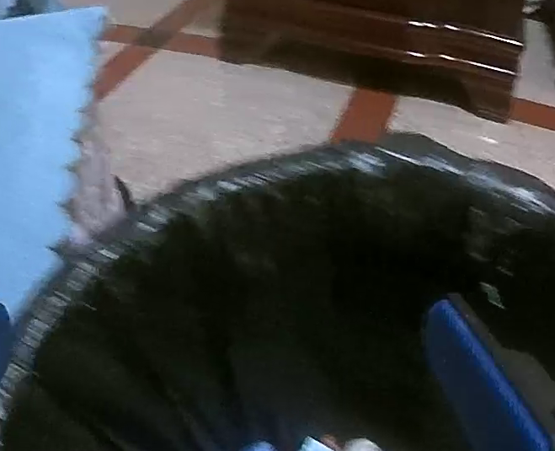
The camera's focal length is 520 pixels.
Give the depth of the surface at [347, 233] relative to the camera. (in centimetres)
30.2cm from the camera.
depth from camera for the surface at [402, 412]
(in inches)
It's 14.9in away.
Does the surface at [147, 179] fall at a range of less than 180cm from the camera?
yes
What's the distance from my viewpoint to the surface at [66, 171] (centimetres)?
Roughly 33.8cm from the viewpoint.
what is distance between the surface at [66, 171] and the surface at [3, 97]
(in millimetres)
Best guess: 134mm.
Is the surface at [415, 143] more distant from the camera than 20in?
no
